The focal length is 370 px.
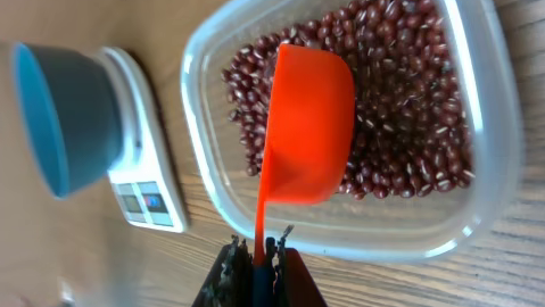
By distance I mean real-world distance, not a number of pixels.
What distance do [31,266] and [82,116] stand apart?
960 millimetres

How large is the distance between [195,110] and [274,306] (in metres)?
0.151

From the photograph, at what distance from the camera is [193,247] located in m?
0.416

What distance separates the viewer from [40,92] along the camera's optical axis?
437 millimetres

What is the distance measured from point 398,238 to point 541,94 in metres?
0.085

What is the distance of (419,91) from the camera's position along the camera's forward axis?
0.154 m

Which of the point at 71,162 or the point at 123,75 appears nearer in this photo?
the point at 71,162

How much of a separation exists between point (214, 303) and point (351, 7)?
0.139 metres

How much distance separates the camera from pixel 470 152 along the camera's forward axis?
14.3cm

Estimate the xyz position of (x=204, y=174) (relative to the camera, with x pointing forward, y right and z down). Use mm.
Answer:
(214, -39, 12)

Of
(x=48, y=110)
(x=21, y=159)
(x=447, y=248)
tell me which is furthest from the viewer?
(x=21, y=159)

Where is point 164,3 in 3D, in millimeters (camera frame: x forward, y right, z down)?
(341, -103, -142)

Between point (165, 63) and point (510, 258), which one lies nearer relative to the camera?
point (510, 258)

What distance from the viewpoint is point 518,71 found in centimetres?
15.1

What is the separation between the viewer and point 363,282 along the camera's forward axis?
24.5cm

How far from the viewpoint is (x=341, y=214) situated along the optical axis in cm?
18.8

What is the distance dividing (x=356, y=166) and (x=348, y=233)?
39 millimetres

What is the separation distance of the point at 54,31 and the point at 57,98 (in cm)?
39.0

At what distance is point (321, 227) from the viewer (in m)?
0.170

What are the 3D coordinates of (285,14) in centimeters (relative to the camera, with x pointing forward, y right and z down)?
(16.7, 0.6, -6.5)

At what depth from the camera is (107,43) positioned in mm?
465

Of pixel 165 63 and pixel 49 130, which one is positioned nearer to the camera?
pixel 165 63

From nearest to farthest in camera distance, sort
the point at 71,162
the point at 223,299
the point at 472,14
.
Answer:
the point at 223,299 < the point at 472,14 < the point at 71,162
